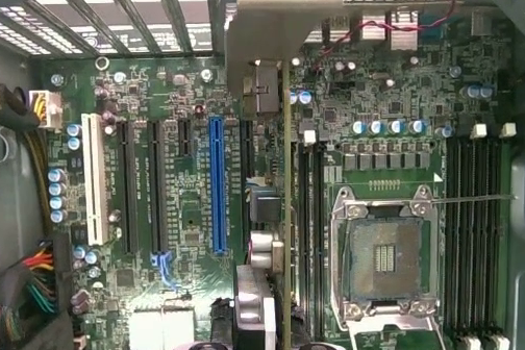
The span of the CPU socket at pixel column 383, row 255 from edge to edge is 76 mm.
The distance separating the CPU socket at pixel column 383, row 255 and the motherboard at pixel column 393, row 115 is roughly 98 mm.
